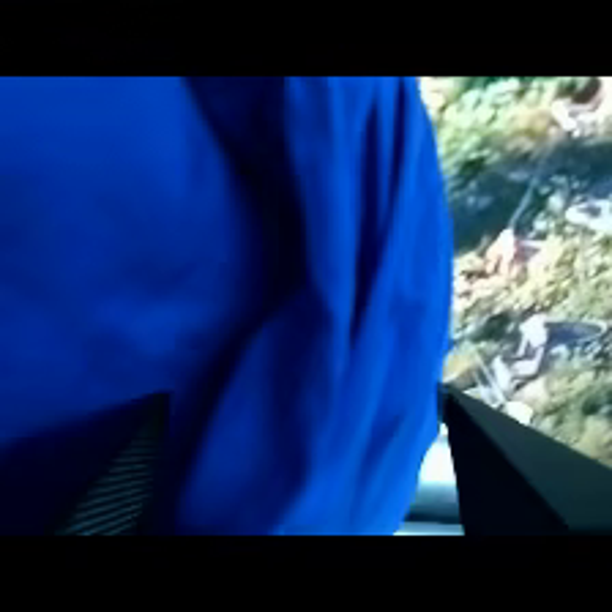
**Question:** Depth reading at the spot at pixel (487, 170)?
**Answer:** 8.0 inches or so.

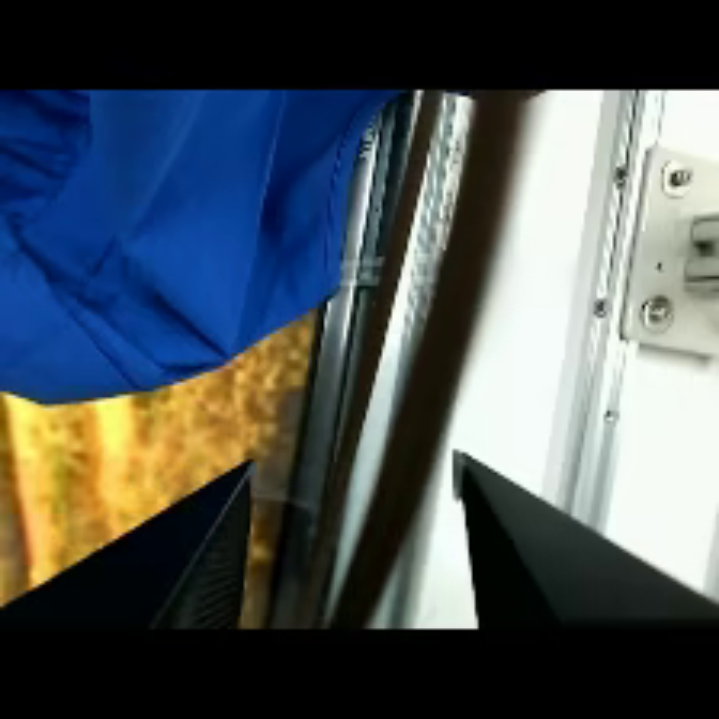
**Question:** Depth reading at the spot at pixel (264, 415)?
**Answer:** 14.0 inches or so.

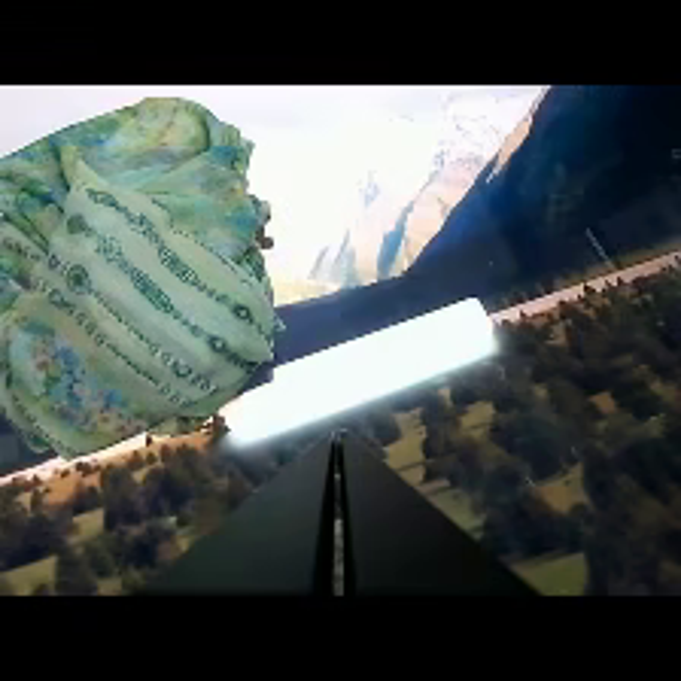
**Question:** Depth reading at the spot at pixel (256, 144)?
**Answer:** 28.2 inches or so.

